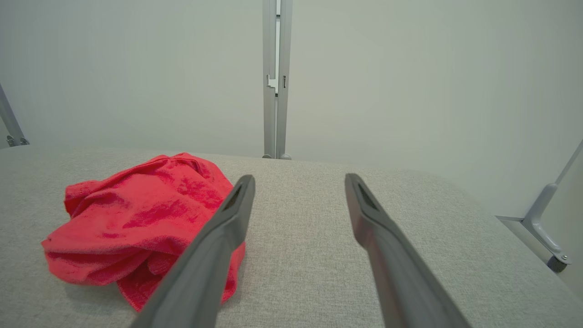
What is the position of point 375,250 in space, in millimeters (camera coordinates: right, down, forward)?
(28, 29, 74)

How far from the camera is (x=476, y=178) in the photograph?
784mm

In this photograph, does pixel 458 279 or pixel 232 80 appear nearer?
pixel 458 279

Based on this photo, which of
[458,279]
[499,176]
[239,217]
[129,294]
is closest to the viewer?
[239,217]

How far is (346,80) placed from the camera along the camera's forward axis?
677mm

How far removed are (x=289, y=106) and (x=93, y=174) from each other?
526 millimetres

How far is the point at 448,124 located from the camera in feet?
2.322

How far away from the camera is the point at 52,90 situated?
0.743 metres

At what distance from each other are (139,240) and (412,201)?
37.9 cm

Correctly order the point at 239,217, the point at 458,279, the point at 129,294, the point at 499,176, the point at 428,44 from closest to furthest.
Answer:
the point at 239,217 → the point at 129,294 → the point at 458,279 → the point at 428,44 → the point at 499,176

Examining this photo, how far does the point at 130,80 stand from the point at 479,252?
0.959 metres

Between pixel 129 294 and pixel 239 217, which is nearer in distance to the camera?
pixel 239 217

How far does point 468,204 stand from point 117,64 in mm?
1001

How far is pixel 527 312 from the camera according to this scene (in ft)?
0.698

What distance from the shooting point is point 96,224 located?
0.194 m

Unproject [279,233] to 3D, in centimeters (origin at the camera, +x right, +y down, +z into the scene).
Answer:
(-1.4, 8.9, 27.9)

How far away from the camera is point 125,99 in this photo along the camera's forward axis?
74.3 cm

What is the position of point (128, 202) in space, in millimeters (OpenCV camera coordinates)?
(-146, 37, 198)

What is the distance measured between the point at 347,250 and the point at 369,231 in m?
0.205

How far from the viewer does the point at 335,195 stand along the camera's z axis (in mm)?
363

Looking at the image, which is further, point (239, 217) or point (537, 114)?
point (537, 114)

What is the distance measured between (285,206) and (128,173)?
0.644ft

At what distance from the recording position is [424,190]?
41.2cm
